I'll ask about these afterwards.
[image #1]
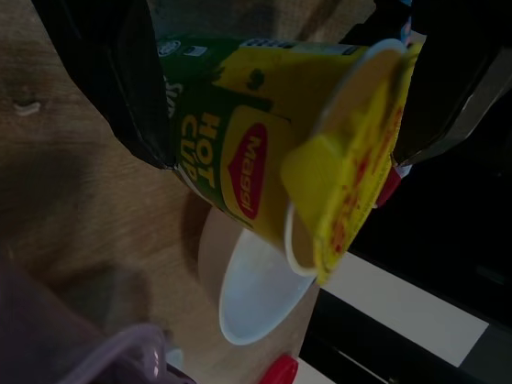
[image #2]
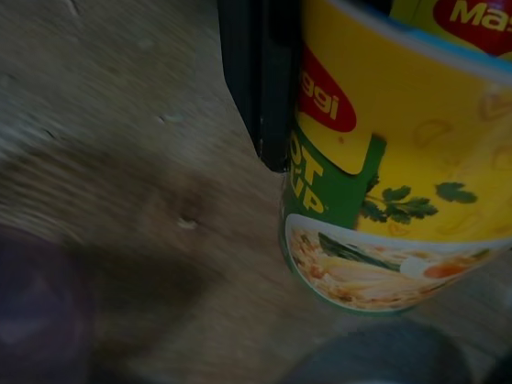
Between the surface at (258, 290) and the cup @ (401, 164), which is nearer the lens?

the cup @ (401, 164)

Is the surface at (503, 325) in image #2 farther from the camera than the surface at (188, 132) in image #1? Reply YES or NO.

YES

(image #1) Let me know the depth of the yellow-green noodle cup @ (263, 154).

4.2 inches

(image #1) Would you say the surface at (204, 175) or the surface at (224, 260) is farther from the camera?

the surface at (224, 260)

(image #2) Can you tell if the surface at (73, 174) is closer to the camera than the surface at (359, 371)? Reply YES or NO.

YES

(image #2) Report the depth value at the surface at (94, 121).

6.4 inches

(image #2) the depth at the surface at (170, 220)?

7.2 inches

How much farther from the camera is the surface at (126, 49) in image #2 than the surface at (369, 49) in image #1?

2.5 inches

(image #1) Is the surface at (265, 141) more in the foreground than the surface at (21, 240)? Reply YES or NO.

YES

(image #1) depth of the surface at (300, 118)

4.0 inches

